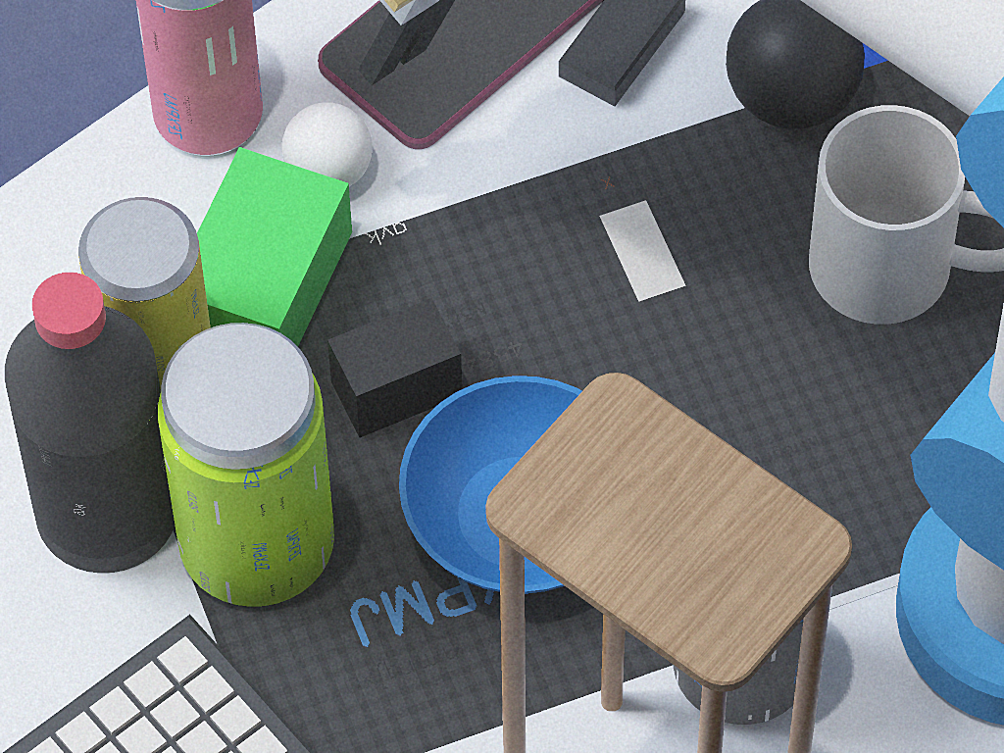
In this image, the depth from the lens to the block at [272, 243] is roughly 2.03 metres.
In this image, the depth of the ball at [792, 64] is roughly 2.06 metres.
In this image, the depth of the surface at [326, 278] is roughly 2.07 metres.
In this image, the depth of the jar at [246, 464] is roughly 1.87 metres.
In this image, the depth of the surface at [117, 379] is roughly 1.88 metres.
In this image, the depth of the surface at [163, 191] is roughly 2.10 metres.
